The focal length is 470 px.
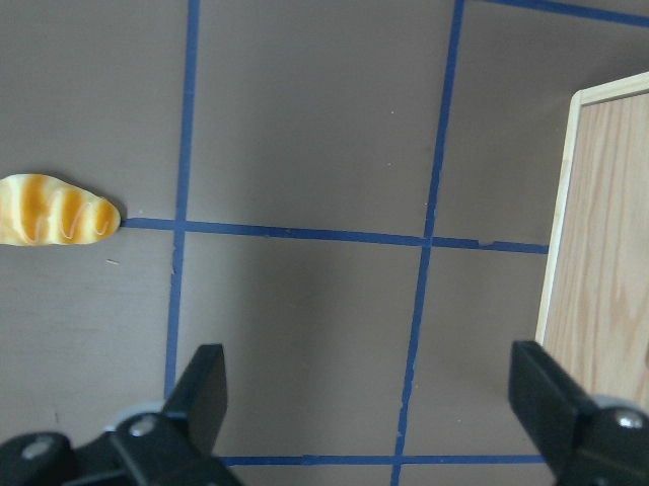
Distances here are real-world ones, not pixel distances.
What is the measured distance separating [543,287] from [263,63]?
1.168 feet

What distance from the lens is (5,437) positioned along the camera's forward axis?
17.49 inches

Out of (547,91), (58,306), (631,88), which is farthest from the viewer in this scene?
(547,91)

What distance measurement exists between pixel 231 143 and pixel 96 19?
15.1 cm

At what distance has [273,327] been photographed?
463 mm

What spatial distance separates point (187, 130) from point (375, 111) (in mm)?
173

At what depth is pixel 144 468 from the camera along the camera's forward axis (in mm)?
84

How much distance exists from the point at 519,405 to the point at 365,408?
0.37m

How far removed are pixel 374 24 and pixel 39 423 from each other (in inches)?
19.20

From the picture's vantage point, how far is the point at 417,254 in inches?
18.53

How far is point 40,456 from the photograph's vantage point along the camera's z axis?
9.0 cm

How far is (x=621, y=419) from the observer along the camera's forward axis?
0.10 m

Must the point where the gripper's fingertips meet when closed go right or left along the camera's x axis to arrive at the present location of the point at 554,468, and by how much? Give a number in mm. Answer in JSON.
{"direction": "right", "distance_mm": 41}

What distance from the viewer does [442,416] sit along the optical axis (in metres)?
0.50

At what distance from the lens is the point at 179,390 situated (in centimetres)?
11.6

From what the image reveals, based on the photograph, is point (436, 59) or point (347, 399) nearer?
point (436, 59)

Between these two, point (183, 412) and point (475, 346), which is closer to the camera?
point (183, 412)

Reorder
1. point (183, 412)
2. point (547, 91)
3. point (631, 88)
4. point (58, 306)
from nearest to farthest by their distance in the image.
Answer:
point (183, 412), point (631, 88), point (58, 306), point (547, 91)

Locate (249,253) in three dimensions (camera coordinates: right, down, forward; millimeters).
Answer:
(-79, 12, 449)

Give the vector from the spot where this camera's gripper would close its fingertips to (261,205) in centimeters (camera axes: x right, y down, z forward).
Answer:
(-7.9, -7.3, 28.5)

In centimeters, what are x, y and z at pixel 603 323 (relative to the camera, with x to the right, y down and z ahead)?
(23.1, 7.0, 40.4)

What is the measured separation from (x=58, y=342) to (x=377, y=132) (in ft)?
1.17

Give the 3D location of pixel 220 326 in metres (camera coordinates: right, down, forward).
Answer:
(-0.108, 0.082, 0.456)

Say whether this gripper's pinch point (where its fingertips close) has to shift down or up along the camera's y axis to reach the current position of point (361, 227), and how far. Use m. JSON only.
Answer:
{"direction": "up", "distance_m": 0.052}

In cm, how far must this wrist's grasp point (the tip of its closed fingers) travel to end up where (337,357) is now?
32.7

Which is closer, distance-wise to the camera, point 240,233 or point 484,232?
point 240,233

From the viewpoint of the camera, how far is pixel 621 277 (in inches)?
15.23
